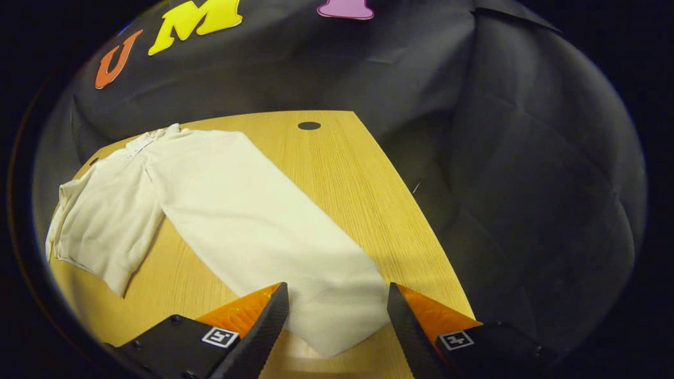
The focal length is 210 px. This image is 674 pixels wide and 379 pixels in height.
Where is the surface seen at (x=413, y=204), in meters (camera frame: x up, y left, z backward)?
(-0.023, -0.104, -0.266)

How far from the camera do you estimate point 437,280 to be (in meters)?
0.175

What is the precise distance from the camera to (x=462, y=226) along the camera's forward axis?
21.01 inches

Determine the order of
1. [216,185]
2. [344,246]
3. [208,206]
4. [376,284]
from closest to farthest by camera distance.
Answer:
[376,284]
[344,246]
[208,206]
[216,185]

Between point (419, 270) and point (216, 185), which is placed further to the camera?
point (216, 185)

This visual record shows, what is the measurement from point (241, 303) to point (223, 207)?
166 millimetres

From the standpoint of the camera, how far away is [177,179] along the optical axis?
0.266 m

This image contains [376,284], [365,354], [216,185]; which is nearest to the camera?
[365,354]

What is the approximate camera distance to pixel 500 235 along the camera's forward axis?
40.0cm

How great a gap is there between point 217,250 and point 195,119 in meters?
0.599

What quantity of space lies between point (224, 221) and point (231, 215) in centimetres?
1.2

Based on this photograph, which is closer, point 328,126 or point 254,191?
point 254,191

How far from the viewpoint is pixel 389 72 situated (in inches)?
20.16

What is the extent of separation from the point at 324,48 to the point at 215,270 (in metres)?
0.619

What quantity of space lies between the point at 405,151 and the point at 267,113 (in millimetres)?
479

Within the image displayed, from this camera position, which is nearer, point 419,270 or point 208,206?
point 419,270

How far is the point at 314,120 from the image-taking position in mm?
509

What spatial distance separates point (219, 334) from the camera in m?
0.057

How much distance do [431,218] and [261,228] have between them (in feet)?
2.089

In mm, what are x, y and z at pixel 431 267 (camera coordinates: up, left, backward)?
(-93, -102, -189)

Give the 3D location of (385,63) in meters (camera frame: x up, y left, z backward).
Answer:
(0.430, -0.141, -0.492)

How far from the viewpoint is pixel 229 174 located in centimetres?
28.5

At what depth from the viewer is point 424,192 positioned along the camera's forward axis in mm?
729
